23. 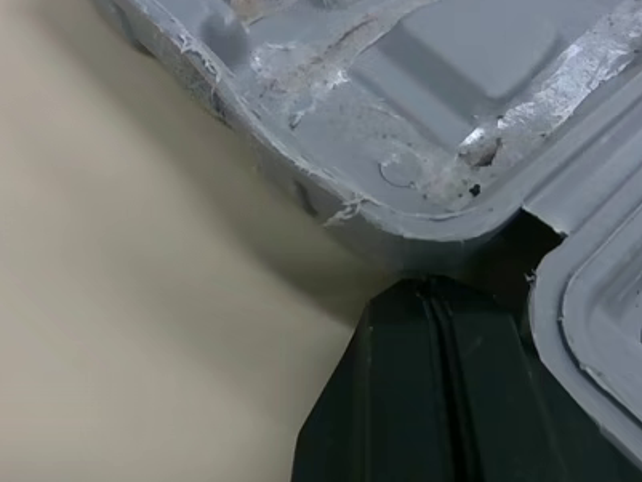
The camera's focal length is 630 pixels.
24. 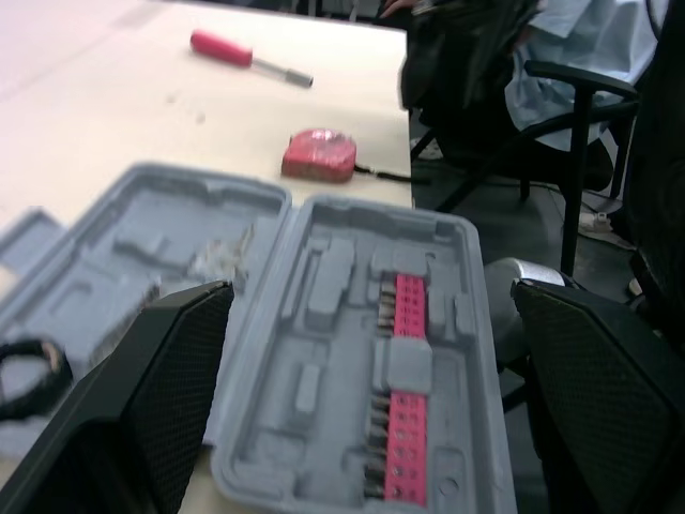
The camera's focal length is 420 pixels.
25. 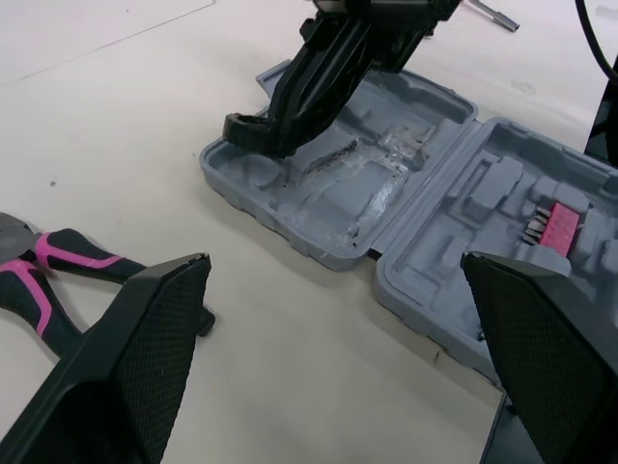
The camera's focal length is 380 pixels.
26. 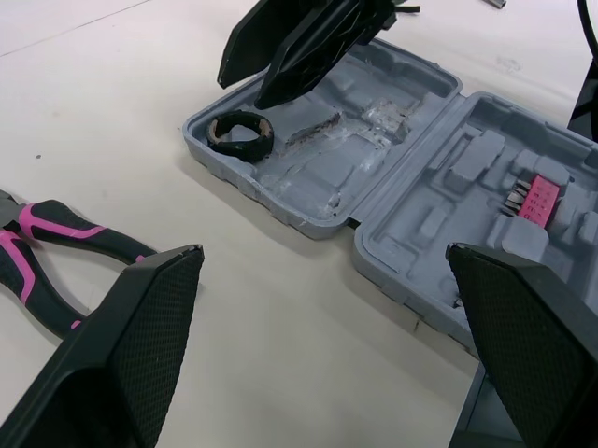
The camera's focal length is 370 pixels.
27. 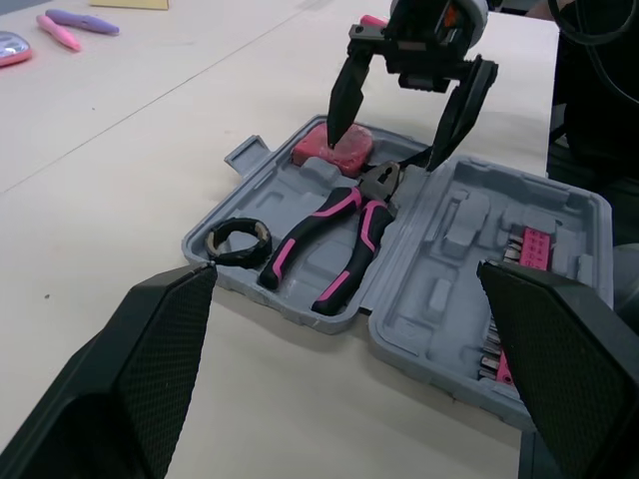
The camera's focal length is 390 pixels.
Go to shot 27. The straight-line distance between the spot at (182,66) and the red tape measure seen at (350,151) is 29.3 cm.
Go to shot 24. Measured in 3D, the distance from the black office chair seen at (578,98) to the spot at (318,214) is 78.5 cm.
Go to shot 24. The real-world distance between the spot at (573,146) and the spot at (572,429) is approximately 95.6 cm.
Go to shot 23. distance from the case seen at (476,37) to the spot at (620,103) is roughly 3.0 cm
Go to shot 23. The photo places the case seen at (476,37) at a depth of 11.2 cm.
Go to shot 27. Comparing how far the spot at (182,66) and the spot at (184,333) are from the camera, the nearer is the spot at (184,333).
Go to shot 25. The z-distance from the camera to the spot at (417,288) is 20.4 cm.
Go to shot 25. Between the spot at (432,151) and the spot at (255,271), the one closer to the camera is the spot at (255,271).
